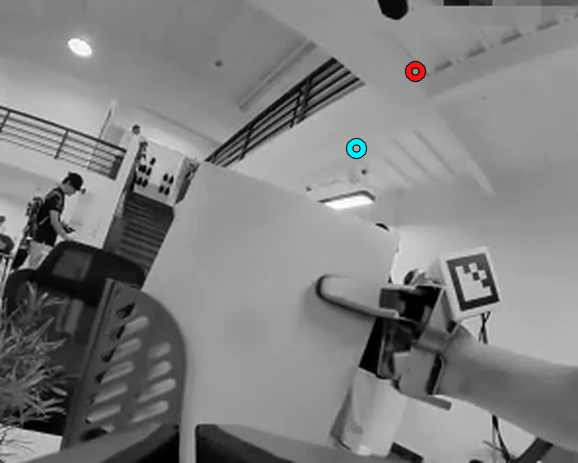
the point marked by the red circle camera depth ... 184cm.
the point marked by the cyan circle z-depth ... 285cm.
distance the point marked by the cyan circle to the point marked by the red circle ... 105cm.
